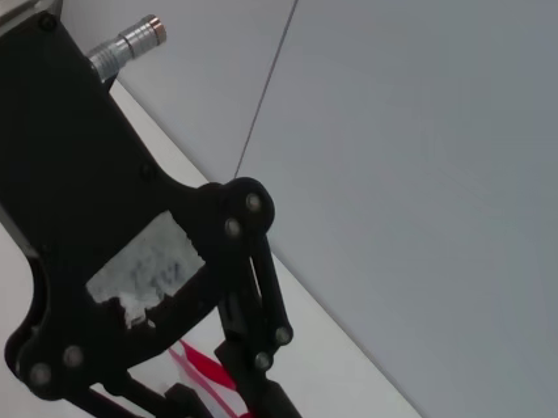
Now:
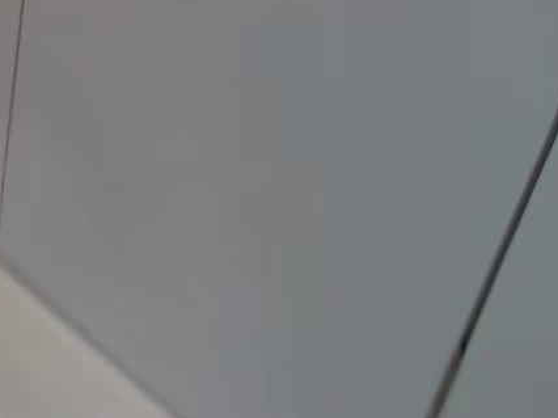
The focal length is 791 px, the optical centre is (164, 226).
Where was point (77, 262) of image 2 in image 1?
[329, 224]
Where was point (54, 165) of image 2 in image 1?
[323, 118]
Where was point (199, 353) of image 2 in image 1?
[463, 349]
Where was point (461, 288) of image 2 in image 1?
out of view
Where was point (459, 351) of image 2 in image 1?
out of view
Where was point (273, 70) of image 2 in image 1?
out of view
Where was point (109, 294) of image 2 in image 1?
[360, 264]
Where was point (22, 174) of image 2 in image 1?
[283, 122]
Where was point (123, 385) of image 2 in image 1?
[360, 363]
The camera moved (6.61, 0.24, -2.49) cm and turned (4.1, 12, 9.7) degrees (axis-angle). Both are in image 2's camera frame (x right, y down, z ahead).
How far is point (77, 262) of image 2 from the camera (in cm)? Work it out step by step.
Match in image 1: (329, 224)
Lens distortion: small
Corrected for the turn = (329, 224) rotated by (-4.1, -12, -9.7) degrees = (164, 267)
Disparity in x = 164 − 77 = 87 px
Pixels from centre = 164 − 164 = 0 px
Depth = (focal length × move right − pixels from centre × move ahead) / disparity = (791 × 6.61 − 0 × (-2.49)) / 87 = (5228.51 − 0) / 87 = 5228.51 / 87 = 60.1 cm
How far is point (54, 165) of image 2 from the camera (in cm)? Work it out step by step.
Match in image 1: (323, 118)
Lens distortion: small
Corrected for the turn = (323, 118) rotated by (-4.1, -12, -9.7) degrees = (140, 166)
Disparity in x = 140 − 54 = 86 px
Pixels from centre = 140 − 164 = -24 px
Depth = (focal length × move right − pixels from centre × move ahead) / disparity = (791 × 6.61 − (-24) × (-2.49)) / 86 = (5228.51 − 59.76) / 86 = 5168.75 / 86 = 60.1 cm
